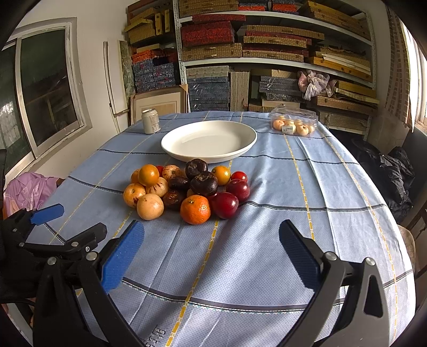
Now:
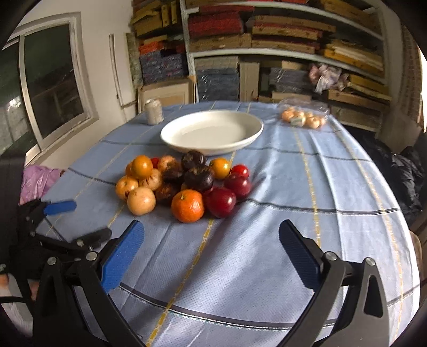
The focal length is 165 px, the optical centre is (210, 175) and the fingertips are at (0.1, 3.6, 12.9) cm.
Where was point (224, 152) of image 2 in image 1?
[223, 160]
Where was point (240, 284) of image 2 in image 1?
[248, 275]
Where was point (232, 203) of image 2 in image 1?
[236, 206]
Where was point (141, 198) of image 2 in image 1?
[150, 204]
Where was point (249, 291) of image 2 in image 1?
[256, 279]
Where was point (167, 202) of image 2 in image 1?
[175, 207]
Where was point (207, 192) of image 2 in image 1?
[211, 196]
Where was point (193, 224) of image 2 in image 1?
[201, 226]
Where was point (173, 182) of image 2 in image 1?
[179, 189]
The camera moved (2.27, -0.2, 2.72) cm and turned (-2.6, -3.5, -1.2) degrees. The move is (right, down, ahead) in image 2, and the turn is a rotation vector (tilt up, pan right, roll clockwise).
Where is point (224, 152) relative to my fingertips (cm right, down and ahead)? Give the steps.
In image 1: (223, 160)
Lens distortion: small
With the camera's turn undone = (223, 160) rotated by (2.6, 3.5, 1.2) degrees = (234, 153)
Disparity in x = 234 - 224 = 10 px
Pixels from centre = 234 - 210 = 24 px
Depth = (focal length · move right - pixels from centre · move ahead) / disparity = (165 · 2.27 - 24 · 2.72) / 10 = (374.55 - 65.28) / 10 = 309.27 / 10 = 30.9 cm
Right of the camera ≈ 2.5 cm
Down from the camera ≈ -4.4 cm
From the fingertips = (right, down, depth) - fingertips = (2.5, -4.4, 30.9) - (0.1, 3.6, 12.9) = (2.4, -8.0, 18.0) cm
Between the fingers? no
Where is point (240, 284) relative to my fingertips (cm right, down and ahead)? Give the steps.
In image 1: (248, 275)
Lens distortion: too large to triangulate
Depth ≈ 14.6 cm
Right of the camera ≈ 3.2 cm
Down from the camera ≈ 11.7 cm
From the fingertips = (right, down, depth) - fingertips = (3.2, 11.7, 14.6) - (0.1, 3.6, 12.9) = (3.1, 8.1, 1.7) cm
Between the fingers? no
